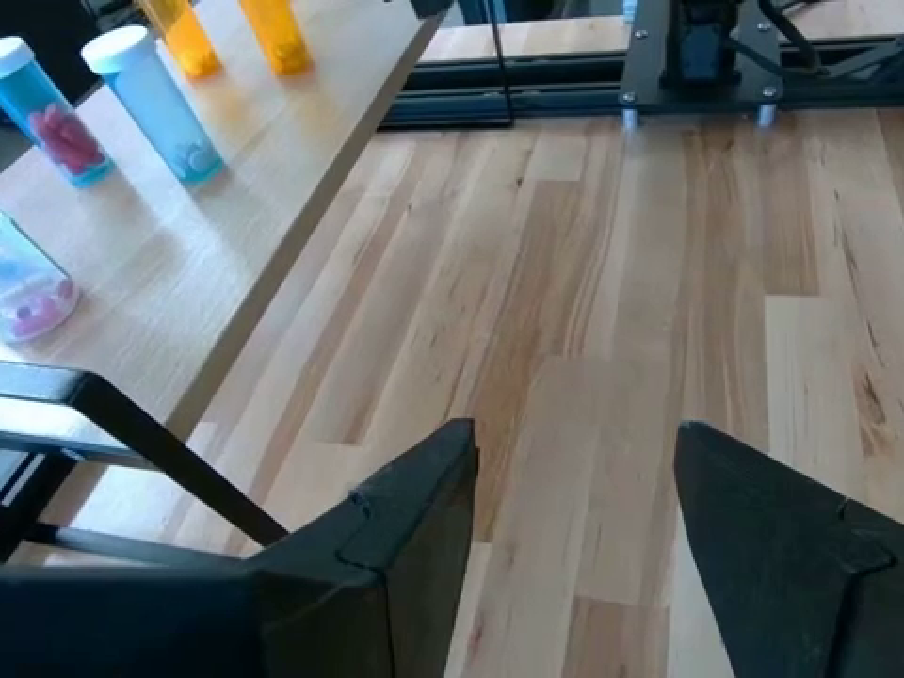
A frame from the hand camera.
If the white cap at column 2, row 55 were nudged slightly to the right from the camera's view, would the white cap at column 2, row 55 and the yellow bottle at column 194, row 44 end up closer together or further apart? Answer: closer together
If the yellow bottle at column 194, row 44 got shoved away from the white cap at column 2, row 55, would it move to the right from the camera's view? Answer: yes
